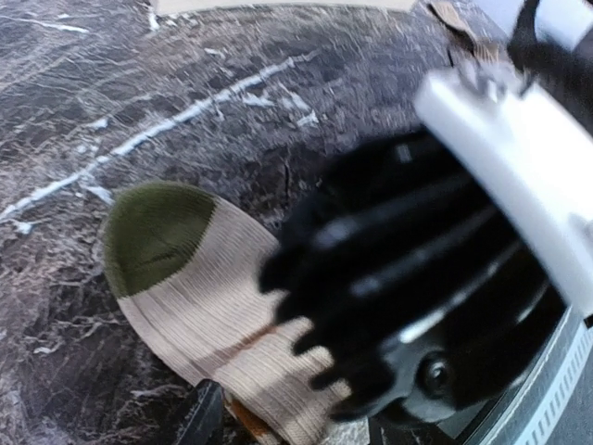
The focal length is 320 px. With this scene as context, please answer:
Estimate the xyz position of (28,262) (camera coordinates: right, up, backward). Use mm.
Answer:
(-125, -19, -116)

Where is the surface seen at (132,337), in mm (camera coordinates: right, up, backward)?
(-68, -50, -121)

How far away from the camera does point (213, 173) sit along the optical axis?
162mm

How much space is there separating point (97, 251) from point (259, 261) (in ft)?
0.255

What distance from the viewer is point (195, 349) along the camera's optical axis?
0.391 feet

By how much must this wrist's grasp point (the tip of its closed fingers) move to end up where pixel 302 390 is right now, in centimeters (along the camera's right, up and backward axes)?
(0.3, -0.6, -1.1)

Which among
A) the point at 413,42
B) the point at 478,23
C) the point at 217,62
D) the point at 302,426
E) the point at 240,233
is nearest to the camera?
the point at 302,426

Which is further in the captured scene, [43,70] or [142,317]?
[43,70]

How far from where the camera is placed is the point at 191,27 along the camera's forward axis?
203 mm

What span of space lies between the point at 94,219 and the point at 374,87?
8.56 inches

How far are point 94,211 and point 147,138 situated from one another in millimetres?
50

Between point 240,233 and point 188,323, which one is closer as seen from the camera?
point 188,323

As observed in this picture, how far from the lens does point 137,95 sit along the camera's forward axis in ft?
0.548

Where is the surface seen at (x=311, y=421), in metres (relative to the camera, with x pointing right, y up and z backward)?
(0.008, -0.070, -0.098)

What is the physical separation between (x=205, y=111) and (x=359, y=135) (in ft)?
0.330

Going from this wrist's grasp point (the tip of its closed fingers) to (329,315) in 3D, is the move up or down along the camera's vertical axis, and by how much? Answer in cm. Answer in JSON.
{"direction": "up", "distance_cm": 4.5}

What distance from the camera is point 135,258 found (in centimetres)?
12.7

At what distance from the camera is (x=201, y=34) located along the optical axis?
0.664 feet

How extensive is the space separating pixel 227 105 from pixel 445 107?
17.0 centimetres

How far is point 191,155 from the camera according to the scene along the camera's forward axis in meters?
0.163

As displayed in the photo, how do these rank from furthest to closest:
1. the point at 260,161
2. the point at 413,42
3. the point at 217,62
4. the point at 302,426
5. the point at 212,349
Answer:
1. the point at 413,42
2. the point at 217,62
3. the point at 260,161
4. the point at 212,349
5. the point at 302,426

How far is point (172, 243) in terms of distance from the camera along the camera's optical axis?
13.7cm

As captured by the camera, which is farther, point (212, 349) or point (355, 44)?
point (355, 44)

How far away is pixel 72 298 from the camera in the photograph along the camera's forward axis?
0.388ft

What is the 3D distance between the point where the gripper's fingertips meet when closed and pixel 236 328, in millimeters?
43

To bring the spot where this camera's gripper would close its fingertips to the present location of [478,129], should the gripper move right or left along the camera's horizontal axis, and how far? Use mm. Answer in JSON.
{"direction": "right", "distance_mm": 20}
